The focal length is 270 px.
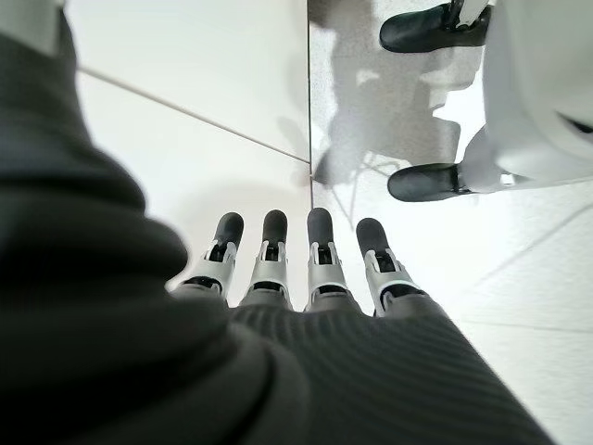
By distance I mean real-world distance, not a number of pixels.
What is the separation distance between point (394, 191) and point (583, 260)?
299mm

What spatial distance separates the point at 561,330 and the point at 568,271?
0.317 ft

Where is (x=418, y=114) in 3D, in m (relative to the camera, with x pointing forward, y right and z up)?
(0.490, 0.262, 0.197)

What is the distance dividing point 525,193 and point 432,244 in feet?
0.520

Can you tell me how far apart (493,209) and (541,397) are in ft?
1.059

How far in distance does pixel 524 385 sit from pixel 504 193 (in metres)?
0.325

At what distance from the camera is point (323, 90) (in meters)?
0.547

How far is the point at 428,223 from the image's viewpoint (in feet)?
1.621

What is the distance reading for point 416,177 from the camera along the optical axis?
472 mm

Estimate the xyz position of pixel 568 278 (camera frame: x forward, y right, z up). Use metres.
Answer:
(0.421, 0.467, -0.085)

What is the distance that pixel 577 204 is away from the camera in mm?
412

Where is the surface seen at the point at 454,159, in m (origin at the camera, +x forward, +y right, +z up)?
(0.474, 0.315, 0.112)

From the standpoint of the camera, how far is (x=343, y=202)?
0.546m

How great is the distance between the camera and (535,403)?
0.445 m

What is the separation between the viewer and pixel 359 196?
21.07 inches

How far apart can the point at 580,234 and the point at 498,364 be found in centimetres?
24.9

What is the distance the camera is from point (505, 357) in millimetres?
460

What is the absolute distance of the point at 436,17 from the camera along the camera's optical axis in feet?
1.446
